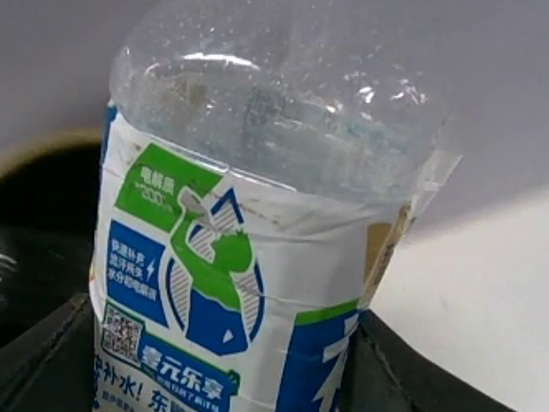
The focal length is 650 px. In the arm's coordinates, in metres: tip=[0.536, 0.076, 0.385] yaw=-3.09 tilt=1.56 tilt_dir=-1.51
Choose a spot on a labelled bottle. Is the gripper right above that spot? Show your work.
Labelled bottle: at (276, 151)
Where the gripper would land: (219, 311)
Offset right in the image ≈ 0.035 m
Offset up in the image ≈ -0.001 m
Image right, in the arm's axes = (cos(yaw), sin(yaw)) = (cos(-3.09), sin(-3.09)) = (-0.999, -0.052)
Image up, in the arm's axes = (-sin(yaw), cos(yaw)) = (0.052, -0.999)
Move = offset right × image right + offset up × image up = 0.035 × (-0.999, -0.052) + (-0.001) × (0.052, -0.999) = (-0.035, -0.001) m
New position = tip + move = (0.536, 0.076) + (-0.035, -0.001) = (0.501, 0.075) m
Distance to move = √((-0.035)² + (-0.001)²) = 0.035 m
Lined up (within 0.02 m)? 0.035 ≥ 0.02, so no
